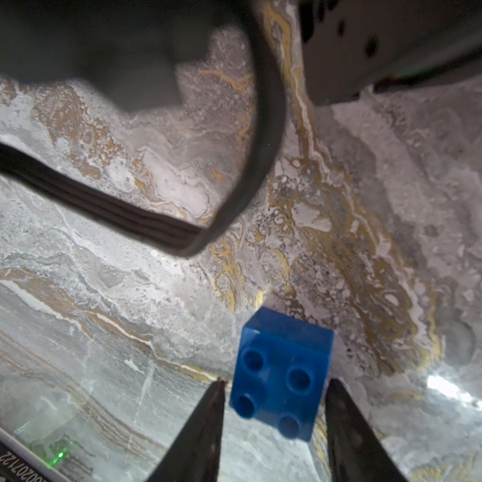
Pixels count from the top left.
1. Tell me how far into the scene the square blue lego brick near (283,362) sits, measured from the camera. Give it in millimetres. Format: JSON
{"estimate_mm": 92}
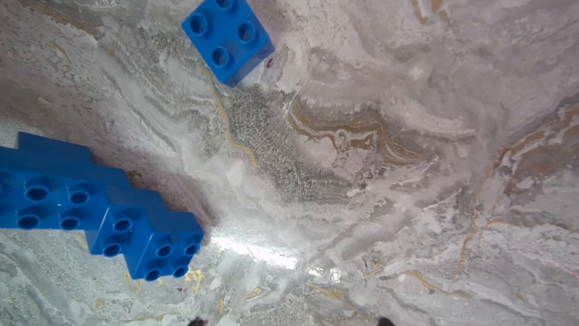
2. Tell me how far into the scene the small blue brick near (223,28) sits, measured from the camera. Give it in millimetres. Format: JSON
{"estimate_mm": 120}
